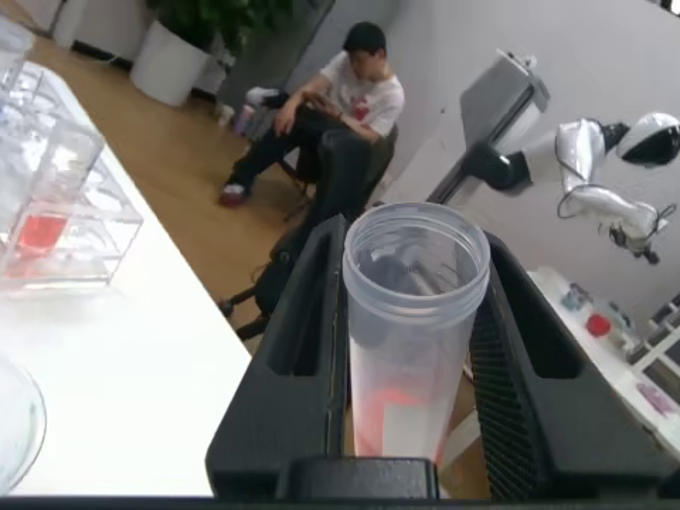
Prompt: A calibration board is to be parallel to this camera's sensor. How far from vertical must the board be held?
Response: about 23 degrees

